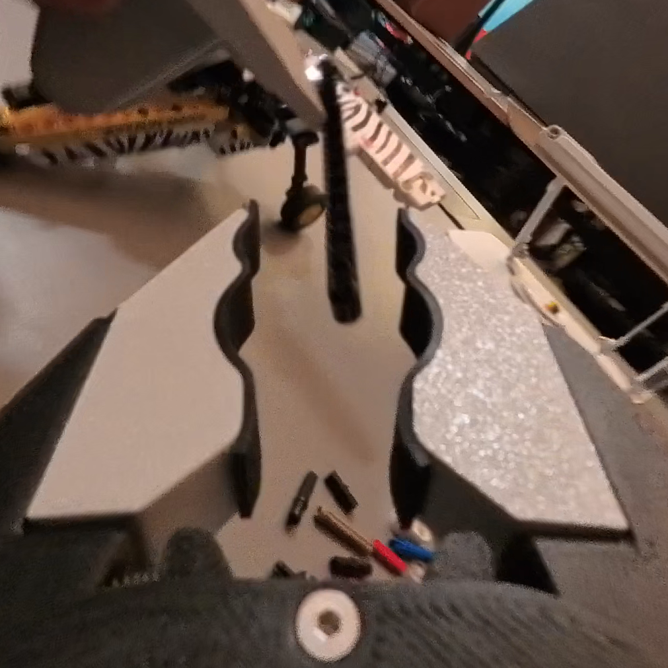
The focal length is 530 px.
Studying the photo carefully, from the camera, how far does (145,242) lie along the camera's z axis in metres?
0.241

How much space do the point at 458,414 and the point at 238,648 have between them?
40mm

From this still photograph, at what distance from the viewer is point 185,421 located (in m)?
0.077

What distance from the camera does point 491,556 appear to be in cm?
7.0

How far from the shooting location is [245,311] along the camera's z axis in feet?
0.349

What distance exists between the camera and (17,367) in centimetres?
16.9

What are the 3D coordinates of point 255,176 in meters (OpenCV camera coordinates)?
(-0.055, -0.110, 0.353)

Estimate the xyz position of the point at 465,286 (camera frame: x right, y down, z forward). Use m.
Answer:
(0.025, -0.010, 0.102)

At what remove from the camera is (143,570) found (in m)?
0.071

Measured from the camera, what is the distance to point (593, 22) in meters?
0.469

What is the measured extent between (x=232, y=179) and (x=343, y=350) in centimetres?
13.5

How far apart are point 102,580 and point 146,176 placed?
0.250 m

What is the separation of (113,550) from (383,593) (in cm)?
3.0

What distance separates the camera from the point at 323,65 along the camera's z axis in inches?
6.32

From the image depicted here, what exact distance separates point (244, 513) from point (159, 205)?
218 millimetres

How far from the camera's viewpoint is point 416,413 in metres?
0.078

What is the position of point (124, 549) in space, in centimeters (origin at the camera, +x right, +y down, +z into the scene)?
(-2.4, 2.4, 6.5)
